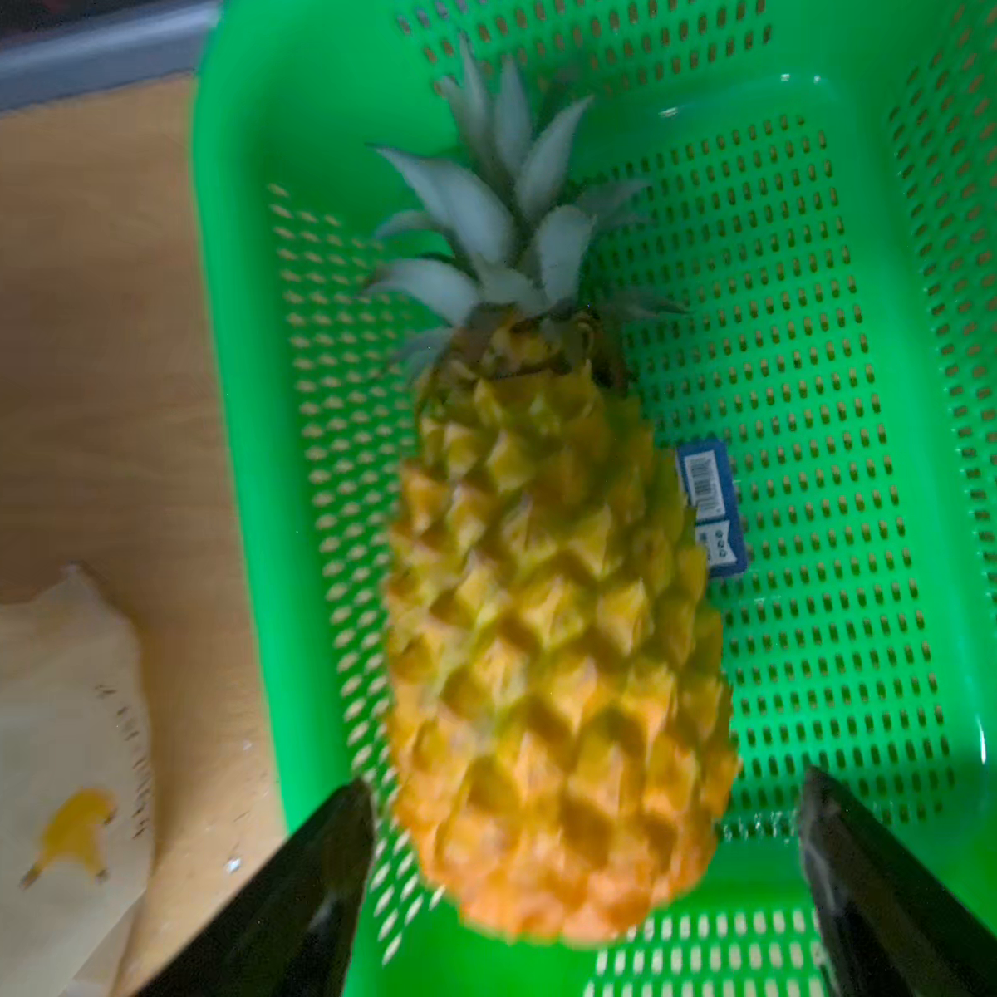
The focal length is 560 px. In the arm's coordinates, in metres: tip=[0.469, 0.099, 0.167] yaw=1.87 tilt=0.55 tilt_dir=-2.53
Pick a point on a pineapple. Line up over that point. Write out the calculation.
Pineapple: pixel (558, 711)
Going straight down, the gripper lands at: (609, 722)
Offset right in the picture ~ -0.012 m
Offset up in the picture ~ 0.003 m
Picture right, in the arm's axes = (cos(yaw), sin(yaw)) = (cos(1.87), sin(1.87)) = (-0.295, 0.956)
Picture up, in the arm's axes = (-sin(yaw), cos(yaw)) = (-0.956, -0.295)
Move = offset right * picture right + offset up * picture up = -0.012 * (-0.295, 0.956) + 0.003 * (-0.956, -0.295) = (0.001, -0.012) m
Goal = tip + move = (0.469, 0.099) + (0.001, -0.012) = (0.470, 0.087) m
Length of the move = sqrt(0.001**2 + (-0.012)**2) = 0.012 m
Lined up to begin with (within 0.02 m)? 0.012 < 0.02, so yes
